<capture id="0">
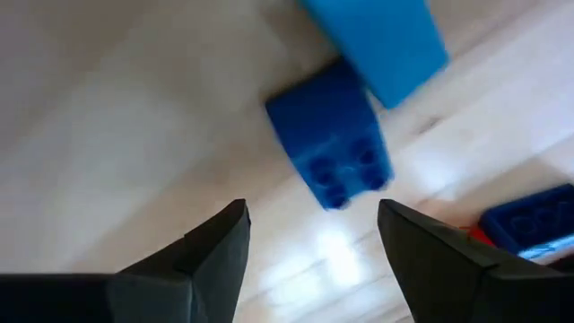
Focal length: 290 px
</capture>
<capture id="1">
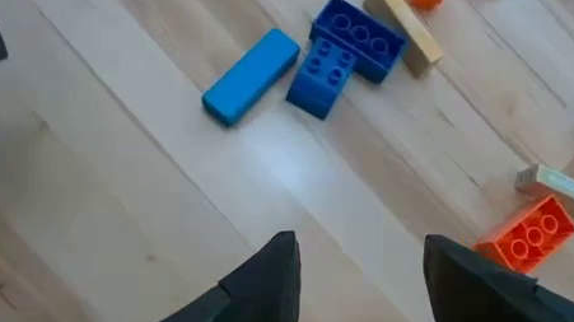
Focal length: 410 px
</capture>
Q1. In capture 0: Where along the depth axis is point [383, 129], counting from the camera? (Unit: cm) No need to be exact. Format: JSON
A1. {"estimate_cm": 13}

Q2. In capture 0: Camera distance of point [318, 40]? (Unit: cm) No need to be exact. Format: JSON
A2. {"estimate_cm": 9}

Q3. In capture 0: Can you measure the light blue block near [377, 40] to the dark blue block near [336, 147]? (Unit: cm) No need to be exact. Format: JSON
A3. {"estimate_cm": 3}

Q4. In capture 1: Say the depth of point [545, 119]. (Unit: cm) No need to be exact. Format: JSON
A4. {"estimate_cm": 32}

